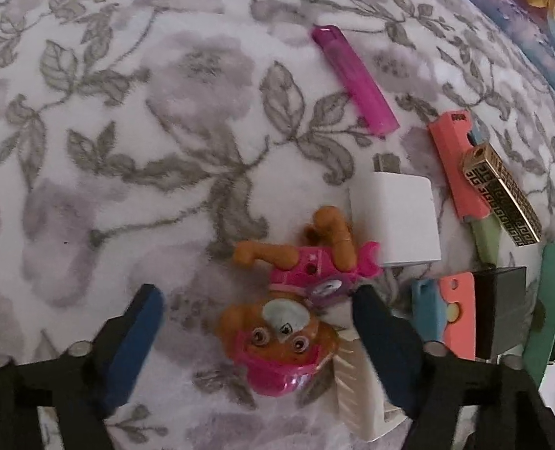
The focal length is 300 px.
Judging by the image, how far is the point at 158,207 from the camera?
13.2 centimetres

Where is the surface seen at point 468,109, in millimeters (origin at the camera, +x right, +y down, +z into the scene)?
(152, -88, 190)

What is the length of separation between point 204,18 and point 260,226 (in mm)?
140

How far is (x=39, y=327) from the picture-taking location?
0.352 ft

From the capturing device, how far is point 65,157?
12.5 cm

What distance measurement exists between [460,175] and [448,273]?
5.9 centimetres

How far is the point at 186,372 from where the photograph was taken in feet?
0.40

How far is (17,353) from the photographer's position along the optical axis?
100 millimetres

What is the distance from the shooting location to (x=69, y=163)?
125 millimetres

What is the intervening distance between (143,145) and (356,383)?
147mm

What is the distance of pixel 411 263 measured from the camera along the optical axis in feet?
0.43

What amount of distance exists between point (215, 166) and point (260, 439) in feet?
0.45

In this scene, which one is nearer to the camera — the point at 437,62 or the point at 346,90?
the point at 346,90

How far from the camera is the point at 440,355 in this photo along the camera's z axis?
72 millimetres

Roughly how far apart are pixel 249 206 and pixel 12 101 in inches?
6.58

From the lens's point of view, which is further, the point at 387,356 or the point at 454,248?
the point at 454,248

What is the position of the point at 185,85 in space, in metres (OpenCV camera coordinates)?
(-0.049, -0.076, 0.145)

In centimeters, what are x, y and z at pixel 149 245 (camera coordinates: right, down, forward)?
(-5.8, 1.0, 12.8)

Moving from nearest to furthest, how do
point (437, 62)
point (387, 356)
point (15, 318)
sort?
point (387, 356) < point (15, 318) < point (437, 62)

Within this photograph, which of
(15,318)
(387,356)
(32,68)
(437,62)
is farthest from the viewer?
(437,62)

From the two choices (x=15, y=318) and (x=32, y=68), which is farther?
(x=32, y=68)

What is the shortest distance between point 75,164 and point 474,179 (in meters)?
0.21

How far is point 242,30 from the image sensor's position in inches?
6.29
